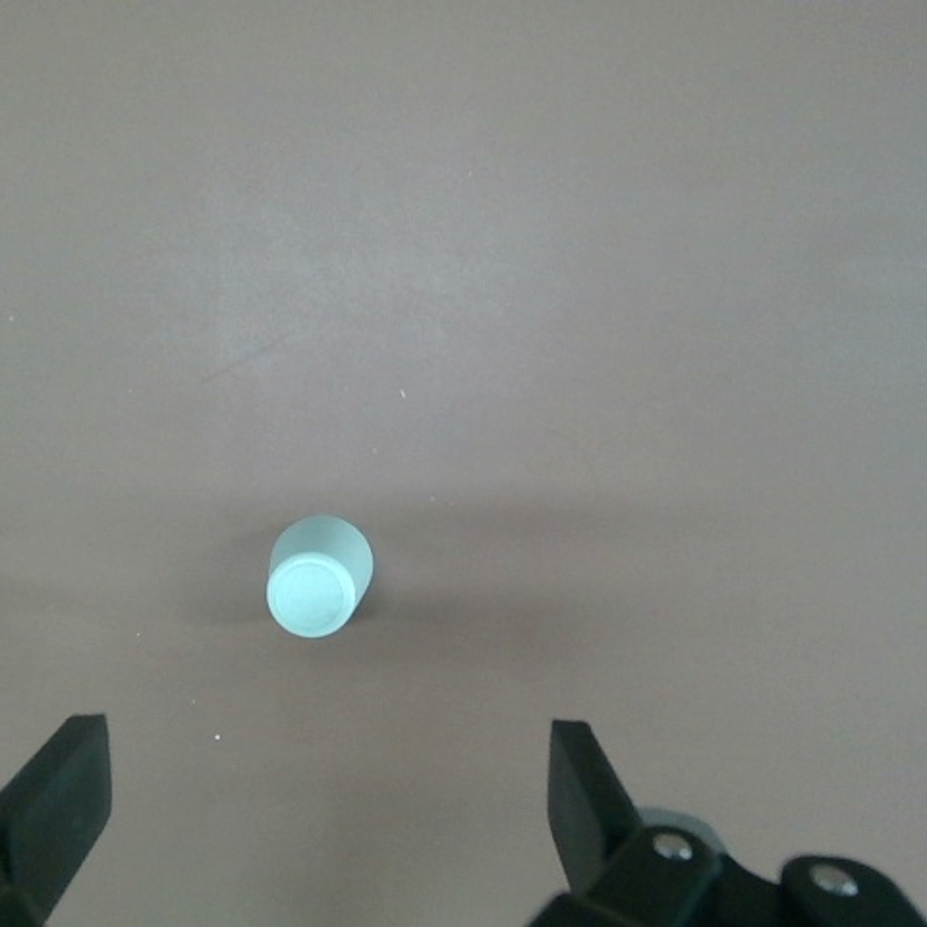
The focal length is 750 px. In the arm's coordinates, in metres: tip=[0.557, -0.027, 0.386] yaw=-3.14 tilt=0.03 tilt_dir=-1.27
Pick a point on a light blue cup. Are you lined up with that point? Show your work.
Light blue cup: pixel (319, 555)
Going straight down, the gripper lands at: (372, 502)
Gap right in the image: about -0.032 m
Gap up in the image: about -0.022 m
Image right, in the arm's axes = (cos(yaw), sin(yaw)) = (cos(-3.14), sin(-3.14)) = (-1.000, -0.002)
Image up, in the arm's axes = (-sin(yaw), cos(yaw)) = (0.002, -1.000)
Move = gap right * image right + gap up * image up = -0.032 * (-1.000, -0.002) + (-0.022) * (0.002, -1.000) = (0.032, 0.022) m
Target = tip + move = (0.557, -0.027) + (0.032, 0.022) = (0.589, -0.005) m
Length of the move = sqrt(0.032^2 + 0.022^2) = 0.039 m
Lined up (within 0.02 m)? 0.039 >= 0.02, so no
